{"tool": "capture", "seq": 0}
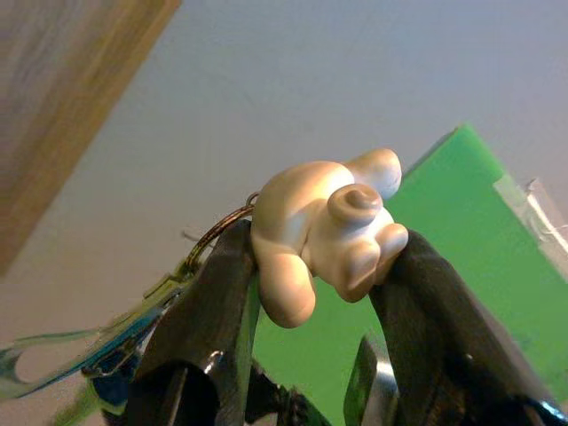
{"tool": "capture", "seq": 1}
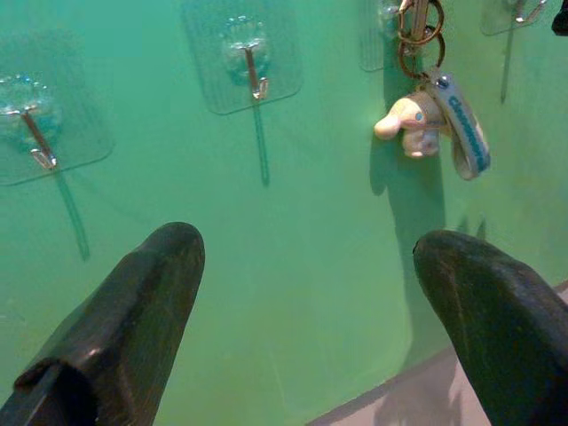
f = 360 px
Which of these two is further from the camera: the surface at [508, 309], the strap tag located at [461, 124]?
The strap tag located at [461, 124].
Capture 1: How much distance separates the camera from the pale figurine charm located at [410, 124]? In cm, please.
21.5cm.
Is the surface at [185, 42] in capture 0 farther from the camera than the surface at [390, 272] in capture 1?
Yes.
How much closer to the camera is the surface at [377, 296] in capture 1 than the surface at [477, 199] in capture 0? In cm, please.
13.9cm.
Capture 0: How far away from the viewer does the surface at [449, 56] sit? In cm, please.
37.0cm.
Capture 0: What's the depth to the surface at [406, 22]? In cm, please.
35.4cm.
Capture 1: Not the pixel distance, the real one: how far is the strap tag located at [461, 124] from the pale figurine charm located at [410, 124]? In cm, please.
2.8cm.
